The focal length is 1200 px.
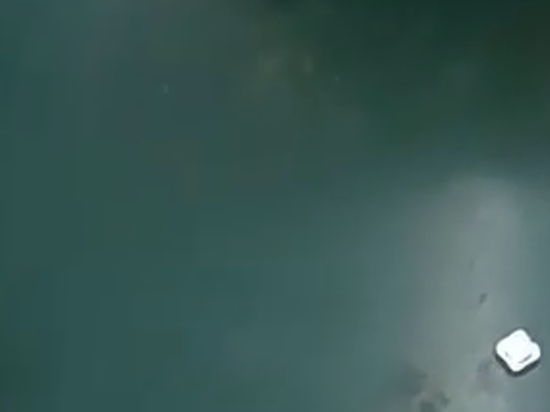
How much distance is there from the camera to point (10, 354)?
362 millimetres

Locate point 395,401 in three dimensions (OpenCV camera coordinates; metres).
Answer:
(0.034, 0.055, 0.338)

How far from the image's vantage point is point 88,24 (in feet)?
1.457

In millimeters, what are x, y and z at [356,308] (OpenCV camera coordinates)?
(25, 31, 361)

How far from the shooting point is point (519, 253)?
365 mm

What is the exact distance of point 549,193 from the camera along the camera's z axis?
0.379 m

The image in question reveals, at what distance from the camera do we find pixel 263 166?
1.315 ft

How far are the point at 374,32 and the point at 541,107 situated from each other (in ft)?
0.216

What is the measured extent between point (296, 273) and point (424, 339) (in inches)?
1.88

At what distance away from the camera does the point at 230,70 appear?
16.75 inches

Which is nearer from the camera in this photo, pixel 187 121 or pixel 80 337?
pixel 80 337

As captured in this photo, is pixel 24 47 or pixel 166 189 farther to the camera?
pixel 24 47

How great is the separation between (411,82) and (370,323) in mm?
95

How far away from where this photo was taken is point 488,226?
1.222 ft

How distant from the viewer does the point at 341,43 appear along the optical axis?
1.394ft

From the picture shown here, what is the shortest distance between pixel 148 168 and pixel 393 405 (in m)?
0.122

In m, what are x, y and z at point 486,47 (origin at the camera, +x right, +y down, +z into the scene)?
(0.073, -0.054, 0.416)

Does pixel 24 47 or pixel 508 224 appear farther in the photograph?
pixel 24 47

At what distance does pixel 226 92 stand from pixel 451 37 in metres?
0.080

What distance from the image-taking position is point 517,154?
38.9 centimetres

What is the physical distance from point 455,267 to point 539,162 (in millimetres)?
50
